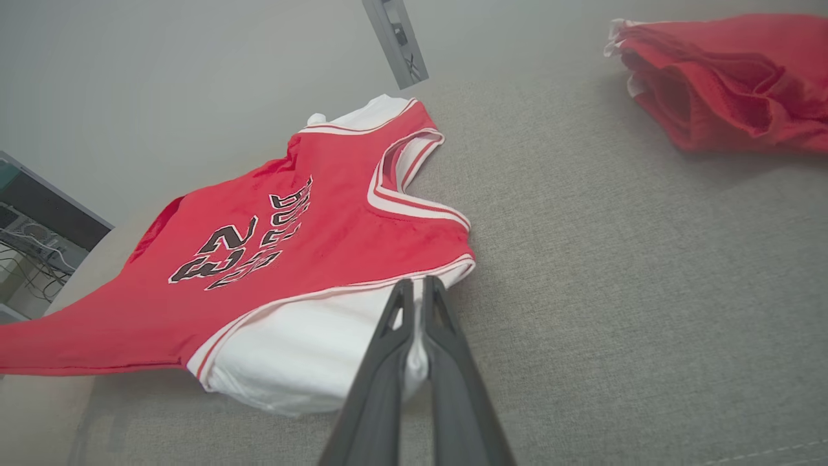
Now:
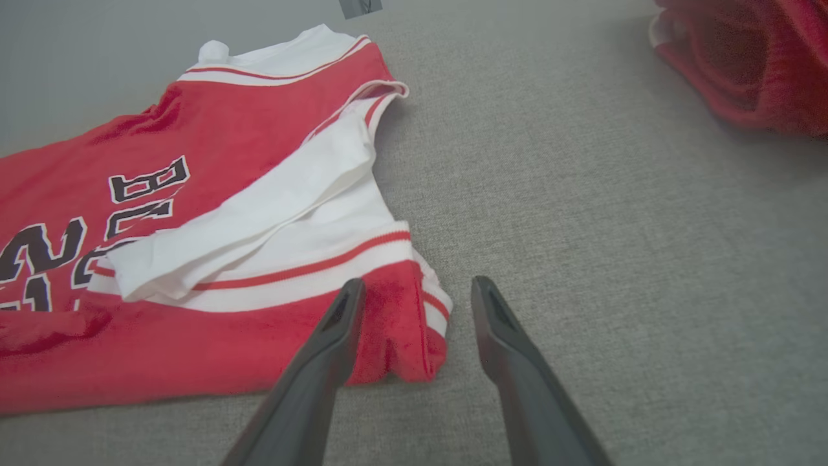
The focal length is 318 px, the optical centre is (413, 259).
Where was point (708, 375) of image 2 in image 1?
[658, 309]
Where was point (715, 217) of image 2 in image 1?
[668, 214]
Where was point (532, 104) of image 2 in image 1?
[544, 150]
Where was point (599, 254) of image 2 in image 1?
[589, 244]
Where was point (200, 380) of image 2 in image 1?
hidden
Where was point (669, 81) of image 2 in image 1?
[643, 122]
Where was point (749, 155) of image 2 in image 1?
[697, 170]
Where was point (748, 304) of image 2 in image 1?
[688, 266]
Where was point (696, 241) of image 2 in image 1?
[654, 230]
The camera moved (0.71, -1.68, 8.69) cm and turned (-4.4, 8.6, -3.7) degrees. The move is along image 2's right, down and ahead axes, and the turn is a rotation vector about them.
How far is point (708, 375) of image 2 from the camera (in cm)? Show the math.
Same point in image 1: (658, 309)
Lens distortion: too large to triangulate
Depth ≈ 10.0 cm
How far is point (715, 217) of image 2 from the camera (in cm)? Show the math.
Same point in image 1: (668, 214)
Lens distortion: too large to triangulate
Depth ≈ 12.4 cm
